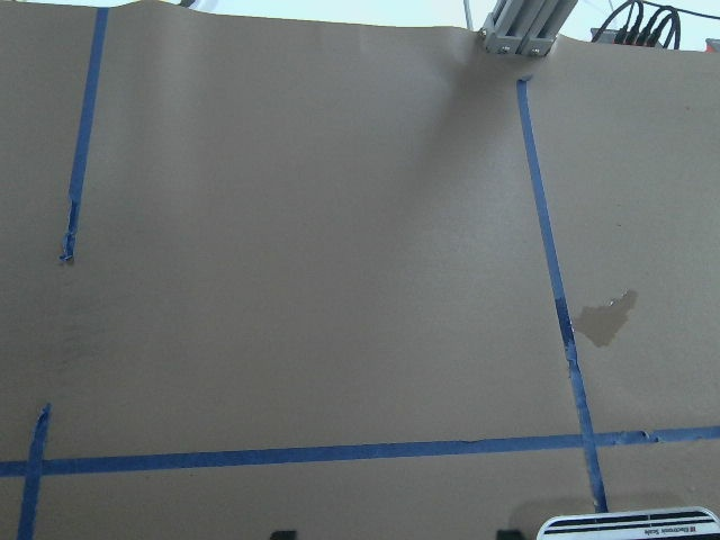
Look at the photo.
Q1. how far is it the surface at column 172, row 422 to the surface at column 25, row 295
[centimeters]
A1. around 14.6 cm

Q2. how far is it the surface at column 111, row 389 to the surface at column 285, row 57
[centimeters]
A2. around 32.6 cm

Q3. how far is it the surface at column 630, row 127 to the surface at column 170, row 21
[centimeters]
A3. around 45.7 cm

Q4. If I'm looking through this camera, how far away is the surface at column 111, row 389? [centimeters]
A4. around 37.2 cm

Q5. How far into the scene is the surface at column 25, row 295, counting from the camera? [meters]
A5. around 0.385 m

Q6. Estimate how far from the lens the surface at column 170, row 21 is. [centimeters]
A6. around 48.6 cm

